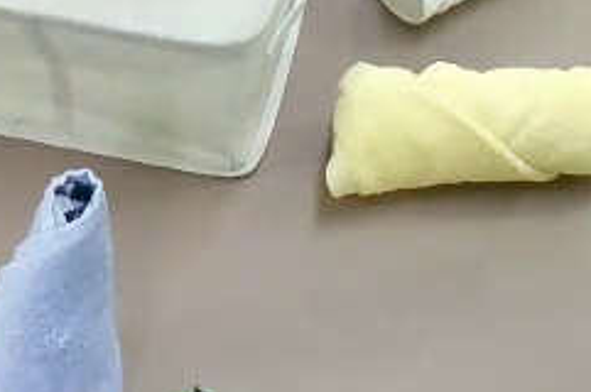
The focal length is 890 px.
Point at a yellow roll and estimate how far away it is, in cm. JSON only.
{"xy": [445, 126], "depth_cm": 57.3}
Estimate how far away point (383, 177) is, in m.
0.581
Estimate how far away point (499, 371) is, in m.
0.553
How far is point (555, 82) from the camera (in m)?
0.601
